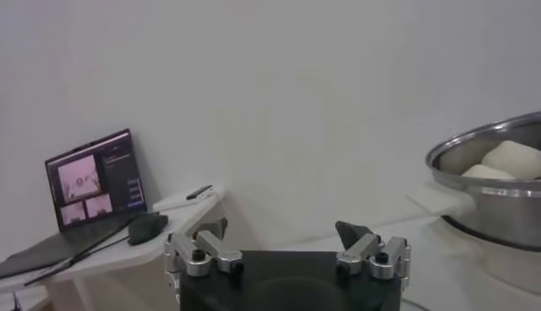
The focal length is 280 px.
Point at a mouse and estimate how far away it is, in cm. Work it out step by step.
Pixel: (145, 228)
Endpoints: (128, 234), (167, 221)
Span in the image = sqrt((167 - 128)^2 + (234 - 221)^2) = 41 px
Actual span ≈ 8.1 cm
Distance from the camera = focal length * actual span / span in the image = 280 * 8.1 / 41 = 55.3 cm
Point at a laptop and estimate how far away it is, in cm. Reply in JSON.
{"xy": [93, 173], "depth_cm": 87.6}
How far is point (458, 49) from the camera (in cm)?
60.5
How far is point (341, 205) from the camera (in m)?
0.733
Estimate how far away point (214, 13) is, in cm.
72.6
